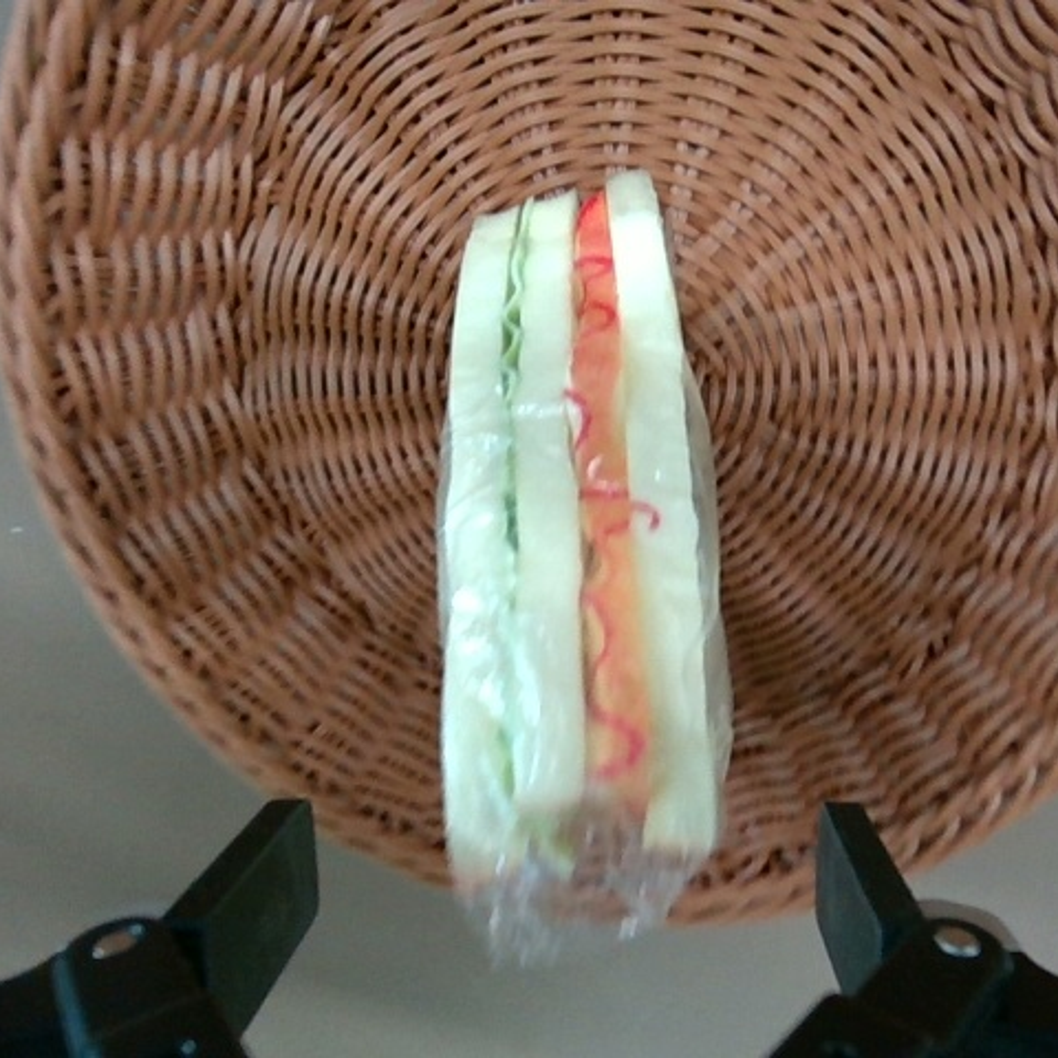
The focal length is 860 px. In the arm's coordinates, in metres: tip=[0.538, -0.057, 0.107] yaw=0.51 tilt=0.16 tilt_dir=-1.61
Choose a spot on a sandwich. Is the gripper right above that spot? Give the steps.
Sandwich: at (583, 554)
Where the gripper would land: (573, 814)
Error right in the picture ≈ 0.003 m
Error up in the picture ≈ 0.050 m
Picture right, in the arm's axes = (cos(yaw), sin(yaw)) = (cos(0.51), sin(0.51)) = (0.873, 0.488)
Picture up, in the arm's axes = (-sin(yaw), cos(yaw)) = (-0.488, 0.873)
Move = error right * picture right + error up * picture up = 0.003 * (0.873, 0.488) + 0.050 * (-0.488, 0.873) = (-0.022, 0.045) m
Goal = tip + move = (0.538, -0.057) + (-0.022, 0.045) = (0.516, -0.012) m
Distance to move = sqrt((-0.022)^2 + 0.045^2) = 0.050 m
Lined up (within 0.02 m)? 0.050 >= 0.02, so no
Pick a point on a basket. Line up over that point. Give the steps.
Basket: at (984, 441)
Where the gripper would land: (573, 814)
Error right in the picture ≈ 0.099 m
Error up in the picture ≈ 0.054 m
Picture right, in the arm's axes = (cos(yaw), sin(yaw)) = (cos(0.51), sin(0.51)) = (0.873, 0.488)
Picture up, in the arm's axes = (-sin(yaw), cos(yaw)) = (-0.488, 0.873)
Move = error right * picture right + error up * picture up = 0.099 * (0.873, 0.488) + 0.054 * (-0.488, 0.873) = (0.060, 0.095) m
Goal = tip + move = (0.538, -0.057) + (0.060, 0.095) = (0.598, 0.038) m
Distance to move = sqrt(0.060^2 + 0.095^2) = 0.112 m
Lined up to begin with (within 0.02 m)? 0.112 >= 0.02, so no
